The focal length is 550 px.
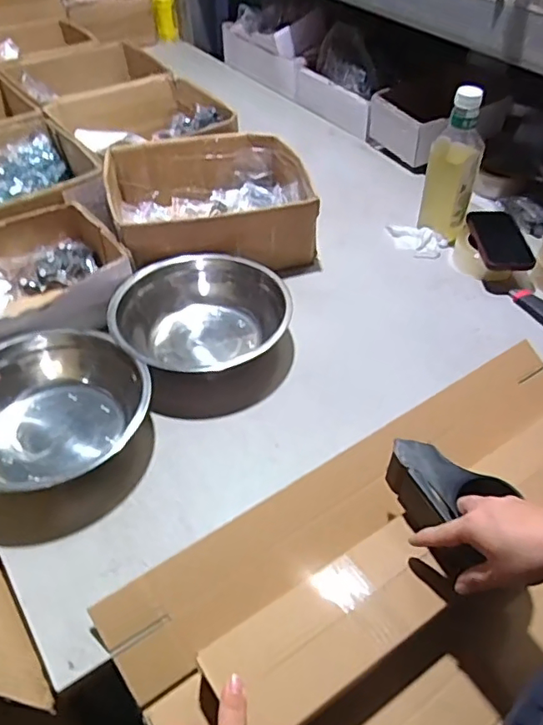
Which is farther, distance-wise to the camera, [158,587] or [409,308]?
[409,308]

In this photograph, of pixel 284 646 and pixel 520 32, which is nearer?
pixel 284 646

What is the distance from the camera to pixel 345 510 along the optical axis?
25.47 inches

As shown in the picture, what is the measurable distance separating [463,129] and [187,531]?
2.518 ft

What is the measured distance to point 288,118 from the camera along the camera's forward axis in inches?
60.08

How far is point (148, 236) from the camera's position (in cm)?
87.3

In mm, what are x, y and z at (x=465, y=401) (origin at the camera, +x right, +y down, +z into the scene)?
(259, 53, 721)

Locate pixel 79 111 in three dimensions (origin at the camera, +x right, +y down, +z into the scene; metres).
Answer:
(-0.412, -0.538, 1.269)

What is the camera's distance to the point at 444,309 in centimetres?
89.8

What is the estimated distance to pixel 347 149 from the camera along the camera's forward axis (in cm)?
135.9

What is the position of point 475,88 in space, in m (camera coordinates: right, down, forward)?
(0.317, -0.420, 0.877)

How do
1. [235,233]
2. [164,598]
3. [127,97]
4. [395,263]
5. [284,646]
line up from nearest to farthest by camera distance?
1. [284,646]
2. [164,598]
3. [235,233]
4. [395,263]
5. [127,97]

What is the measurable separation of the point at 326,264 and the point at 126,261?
35.0cm

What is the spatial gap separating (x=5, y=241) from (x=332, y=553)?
71.0 cm

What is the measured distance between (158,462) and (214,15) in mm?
1523

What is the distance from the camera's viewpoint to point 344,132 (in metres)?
1.39

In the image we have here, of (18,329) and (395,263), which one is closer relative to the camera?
(18,329)

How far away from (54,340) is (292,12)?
4.330ft

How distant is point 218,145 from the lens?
42.67 inches

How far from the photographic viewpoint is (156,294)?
2.731 feet

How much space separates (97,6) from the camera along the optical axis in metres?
1.75

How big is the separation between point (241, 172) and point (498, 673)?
3.106 feet

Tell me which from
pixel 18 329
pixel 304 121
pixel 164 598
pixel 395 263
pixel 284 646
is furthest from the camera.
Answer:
pixel 304 121
